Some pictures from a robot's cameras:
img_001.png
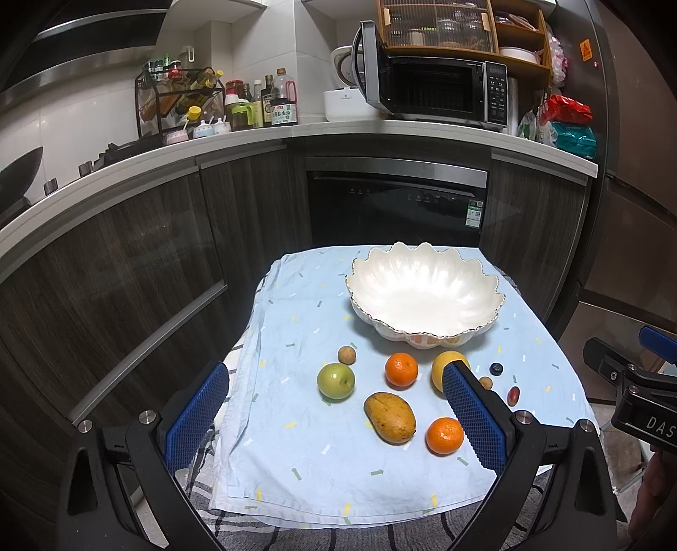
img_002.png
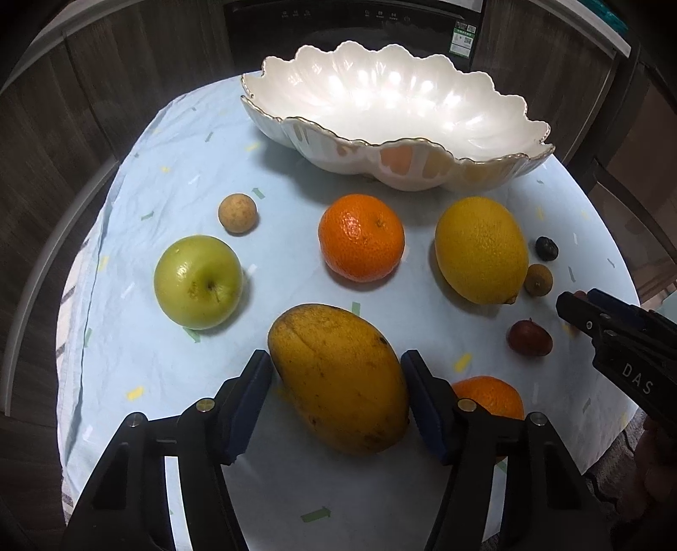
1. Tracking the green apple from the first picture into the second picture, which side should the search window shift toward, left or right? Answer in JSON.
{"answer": "left"}
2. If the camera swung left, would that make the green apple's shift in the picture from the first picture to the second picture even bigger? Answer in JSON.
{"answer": "no"}
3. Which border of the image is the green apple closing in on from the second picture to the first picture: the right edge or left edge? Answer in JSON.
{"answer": "right edge"}
